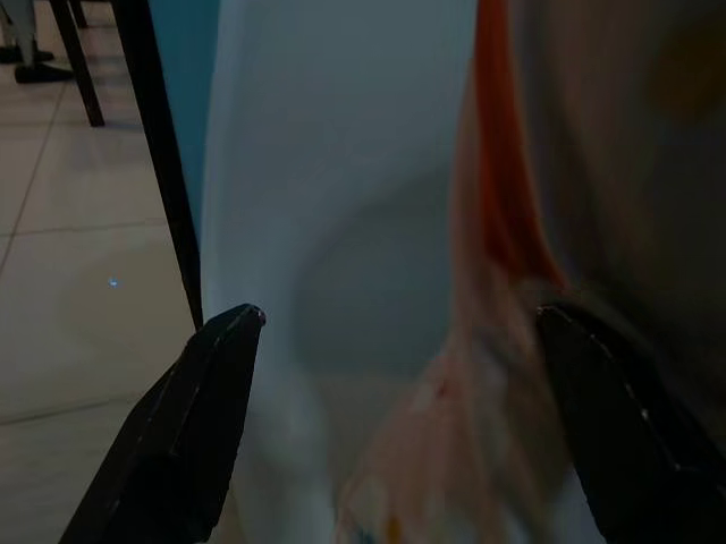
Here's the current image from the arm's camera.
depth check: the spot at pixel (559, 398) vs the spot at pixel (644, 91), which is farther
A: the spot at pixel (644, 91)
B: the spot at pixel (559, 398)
B

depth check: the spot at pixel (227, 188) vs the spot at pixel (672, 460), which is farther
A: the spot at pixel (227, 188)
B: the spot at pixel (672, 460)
A

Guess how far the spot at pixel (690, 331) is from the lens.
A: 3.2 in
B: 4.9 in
A

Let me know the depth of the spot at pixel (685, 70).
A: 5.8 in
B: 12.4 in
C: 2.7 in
C

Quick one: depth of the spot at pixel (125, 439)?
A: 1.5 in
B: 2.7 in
B

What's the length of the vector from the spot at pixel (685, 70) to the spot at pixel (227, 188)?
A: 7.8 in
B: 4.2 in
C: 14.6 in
C

